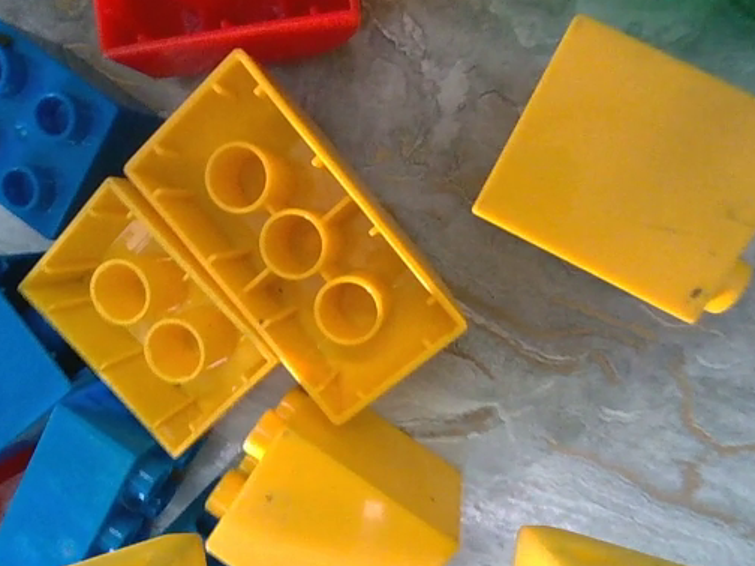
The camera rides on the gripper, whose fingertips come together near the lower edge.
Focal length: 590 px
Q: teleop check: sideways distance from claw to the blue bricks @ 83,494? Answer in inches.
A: That's 2.2 in left.
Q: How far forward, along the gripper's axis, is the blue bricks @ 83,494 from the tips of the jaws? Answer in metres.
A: About 0.023 m along the axis.
